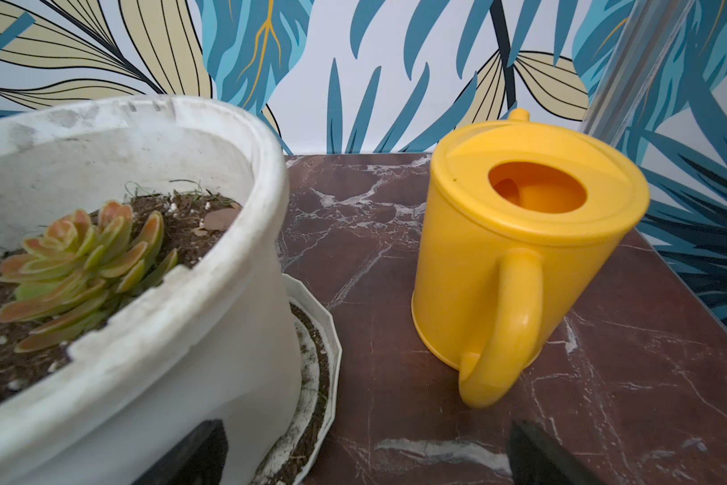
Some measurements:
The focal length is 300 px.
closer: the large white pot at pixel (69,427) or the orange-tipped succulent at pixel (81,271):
large white pot
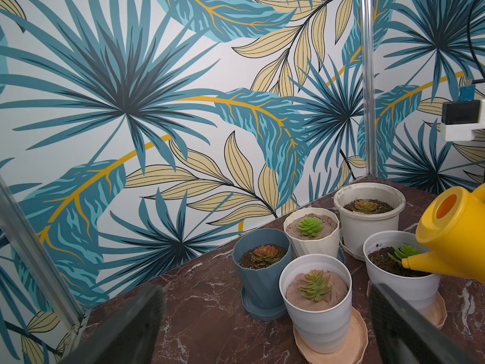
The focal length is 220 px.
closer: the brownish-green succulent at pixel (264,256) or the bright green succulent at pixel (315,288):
bright green succulent
